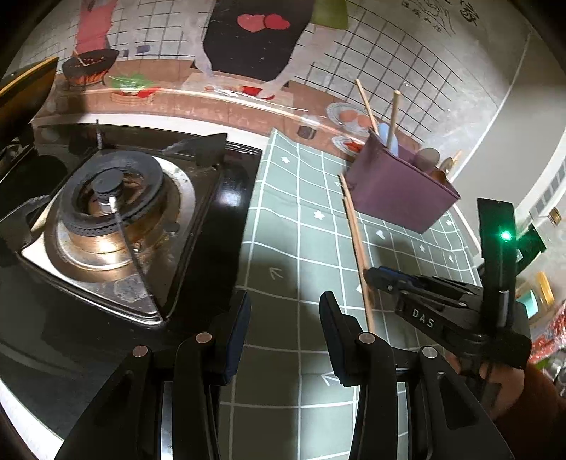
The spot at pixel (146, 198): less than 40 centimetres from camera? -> Yep.
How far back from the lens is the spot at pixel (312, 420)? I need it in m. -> Roughly 0.120 metres from the viewpoint.
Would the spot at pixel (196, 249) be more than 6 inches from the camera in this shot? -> Yep.
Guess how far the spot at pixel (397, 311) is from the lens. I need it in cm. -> About 14.0 centimetres.
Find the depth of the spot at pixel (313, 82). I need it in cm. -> Depth: 30.7 centimetres.
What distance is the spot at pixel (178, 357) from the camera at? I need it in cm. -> 6.2 centimetres or so.
